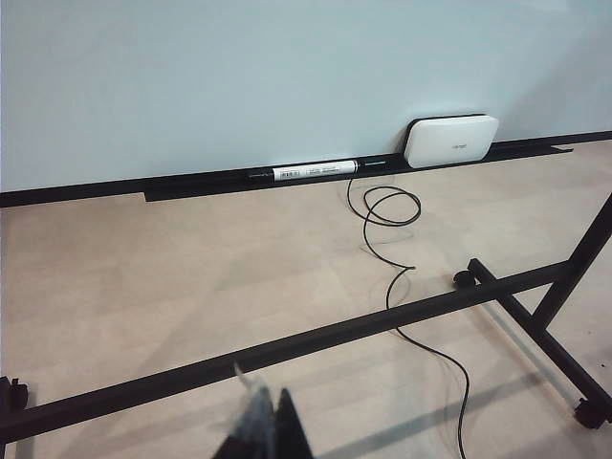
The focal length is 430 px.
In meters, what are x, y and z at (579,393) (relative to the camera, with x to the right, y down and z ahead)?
(0.683, 0.419, 1.119)

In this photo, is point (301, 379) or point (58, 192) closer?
point (58, 192)

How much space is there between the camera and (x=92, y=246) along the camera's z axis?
1349 mm

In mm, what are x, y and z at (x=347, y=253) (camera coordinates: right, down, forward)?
(111, 77, 1443)

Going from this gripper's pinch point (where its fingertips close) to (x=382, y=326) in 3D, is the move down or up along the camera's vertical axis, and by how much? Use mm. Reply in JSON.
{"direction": "down", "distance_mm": 140}

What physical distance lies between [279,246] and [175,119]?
1.02 metres

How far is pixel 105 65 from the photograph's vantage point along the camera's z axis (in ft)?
1.23

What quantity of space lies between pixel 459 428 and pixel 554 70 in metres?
0.80

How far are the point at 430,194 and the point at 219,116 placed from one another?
145.9 centimetres

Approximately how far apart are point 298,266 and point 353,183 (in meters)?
0.56

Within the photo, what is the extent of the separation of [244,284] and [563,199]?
4.748ft

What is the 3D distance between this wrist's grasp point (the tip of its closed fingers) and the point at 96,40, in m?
0.37

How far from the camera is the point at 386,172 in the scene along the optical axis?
548 millimetres

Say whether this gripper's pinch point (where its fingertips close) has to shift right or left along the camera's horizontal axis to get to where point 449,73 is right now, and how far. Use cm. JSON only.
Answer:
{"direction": "right", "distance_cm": 17.1}

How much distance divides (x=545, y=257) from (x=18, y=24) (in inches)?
63.89

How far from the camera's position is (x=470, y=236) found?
5.215ft

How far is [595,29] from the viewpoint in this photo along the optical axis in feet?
1.85

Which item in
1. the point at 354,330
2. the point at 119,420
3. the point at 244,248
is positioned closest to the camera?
the point at 354,330

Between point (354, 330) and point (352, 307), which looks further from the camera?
point (352, 307)

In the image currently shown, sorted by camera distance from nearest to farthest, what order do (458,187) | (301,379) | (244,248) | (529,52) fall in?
(529,52), (301,379), (244,248), (458,187)

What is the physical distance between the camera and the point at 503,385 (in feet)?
3.65

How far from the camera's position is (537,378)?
1143 millimetres

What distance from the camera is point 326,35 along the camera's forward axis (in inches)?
17.07

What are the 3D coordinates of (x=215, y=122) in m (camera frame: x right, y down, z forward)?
(-0.101, -0.111, 0.446)

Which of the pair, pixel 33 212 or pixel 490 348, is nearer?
pixel 490 348

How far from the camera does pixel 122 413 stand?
0.96m

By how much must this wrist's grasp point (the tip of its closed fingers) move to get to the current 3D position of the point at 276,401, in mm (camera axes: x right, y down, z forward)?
(-78, 361, 922)
